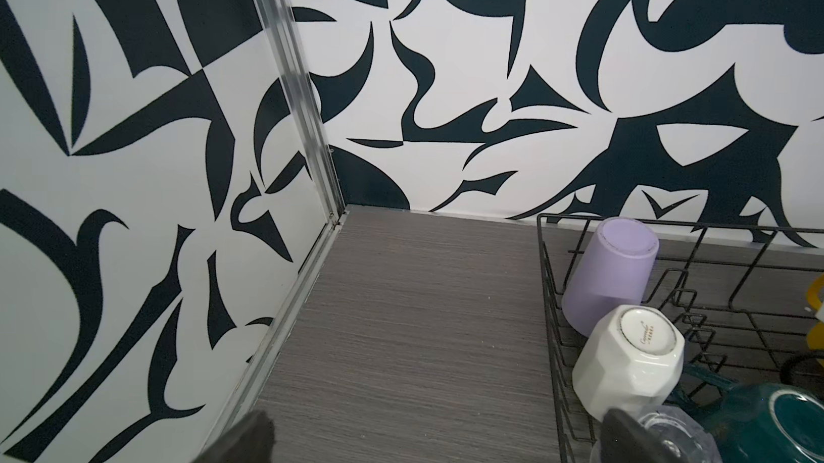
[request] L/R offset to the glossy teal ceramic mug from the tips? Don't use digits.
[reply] Twenty-five centimetres to the right
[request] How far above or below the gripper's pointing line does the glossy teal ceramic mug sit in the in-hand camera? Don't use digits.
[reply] Fourteen centimetres down
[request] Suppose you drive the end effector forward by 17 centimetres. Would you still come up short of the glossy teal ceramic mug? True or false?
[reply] False
